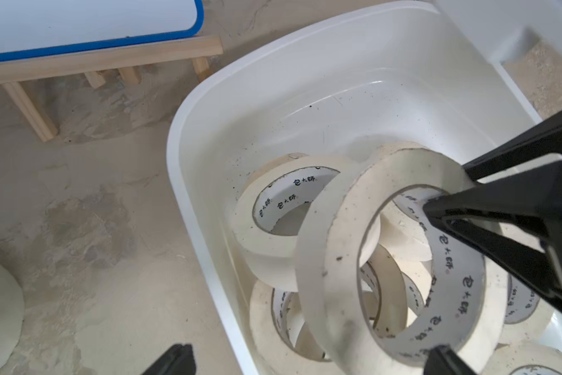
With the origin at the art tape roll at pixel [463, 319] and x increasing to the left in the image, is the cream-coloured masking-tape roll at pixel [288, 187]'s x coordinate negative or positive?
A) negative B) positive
B
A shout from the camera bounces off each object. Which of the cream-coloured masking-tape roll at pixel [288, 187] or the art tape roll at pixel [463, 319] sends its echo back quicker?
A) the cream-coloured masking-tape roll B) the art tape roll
B
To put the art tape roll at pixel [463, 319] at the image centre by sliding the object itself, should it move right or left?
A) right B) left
B
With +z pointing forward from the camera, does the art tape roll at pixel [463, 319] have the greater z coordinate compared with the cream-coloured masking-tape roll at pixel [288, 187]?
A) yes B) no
B
